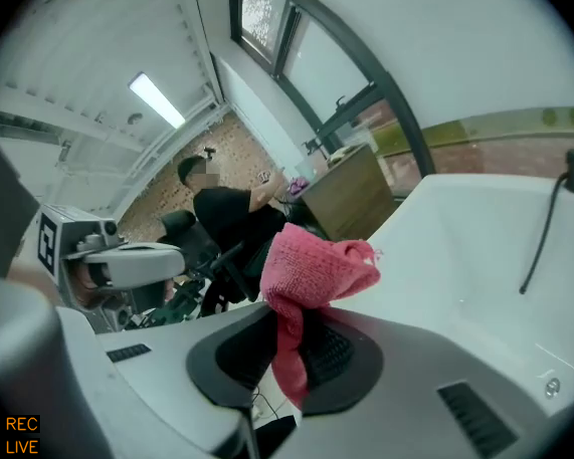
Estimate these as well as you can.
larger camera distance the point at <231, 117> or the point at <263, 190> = The point at <231, 117>
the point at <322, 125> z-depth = 1167 millimeters
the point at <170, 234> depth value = 791 millimeters
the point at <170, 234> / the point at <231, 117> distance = 2211 millimeters
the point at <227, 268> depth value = 731 millimeters
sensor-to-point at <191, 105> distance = 1681 millimeters
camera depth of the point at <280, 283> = 83 millimeters
